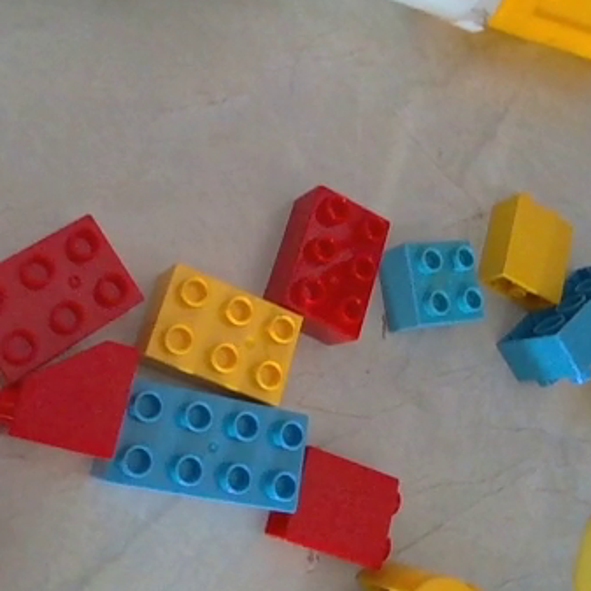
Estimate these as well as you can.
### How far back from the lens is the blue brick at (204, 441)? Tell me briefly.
Its depth is about 8.3 inches.

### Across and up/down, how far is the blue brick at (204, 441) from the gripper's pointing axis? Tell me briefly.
Move the gripper 0.3 inches left and 2.4 inches down.

